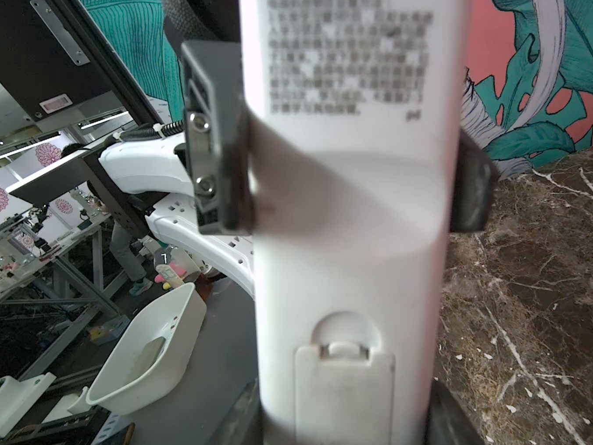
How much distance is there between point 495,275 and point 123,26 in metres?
0.72

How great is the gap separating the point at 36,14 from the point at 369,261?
0.80 meters

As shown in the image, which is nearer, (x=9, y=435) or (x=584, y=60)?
(x=584, y=60)

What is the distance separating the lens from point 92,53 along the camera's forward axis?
0.59m

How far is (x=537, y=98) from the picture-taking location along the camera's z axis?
0.49 metres

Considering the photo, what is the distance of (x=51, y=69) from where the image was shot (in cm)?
64.6

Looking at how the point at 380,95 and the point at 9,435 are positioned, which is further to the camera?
the point at 9,435

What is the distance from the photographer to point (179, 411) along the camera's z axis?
0.09 metres

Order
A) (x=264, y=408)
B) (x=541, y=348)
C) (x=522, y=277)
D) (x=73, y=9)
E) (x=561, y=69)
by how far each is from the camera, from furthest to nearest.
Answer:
(x=73, y=9) > (x=561, y=69) > (x=522, y=277) > (x=541, y=348) > (x=264, y=408)

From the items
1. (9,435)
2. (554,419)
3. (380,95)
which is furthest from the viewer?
(9,435)

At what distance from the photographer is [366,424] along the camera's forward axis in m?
0.07

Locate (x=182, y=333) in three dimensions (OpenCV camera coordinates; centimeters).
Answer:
(-21.4, 20.2, 60.8)

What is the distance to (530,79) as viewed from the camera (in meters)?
0.48

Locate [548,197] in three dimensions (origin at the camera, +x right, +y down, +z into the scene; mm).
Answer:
(408, -38, 421)

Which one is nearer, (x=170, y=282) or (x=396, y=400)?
(x=396, y=400)

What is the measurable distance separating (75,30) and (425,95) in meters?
0.72

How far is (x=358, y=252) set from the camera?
0.06 m

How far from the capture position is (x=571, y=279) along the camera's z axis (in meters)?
0.31

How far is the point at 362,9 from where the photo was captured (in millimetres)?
52

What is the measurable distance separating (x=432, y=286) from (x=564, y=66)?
0.65 metres

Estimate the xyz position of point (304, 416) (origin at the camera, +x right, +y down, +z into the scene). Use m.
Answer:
(0.002, 0.044, 0.072)
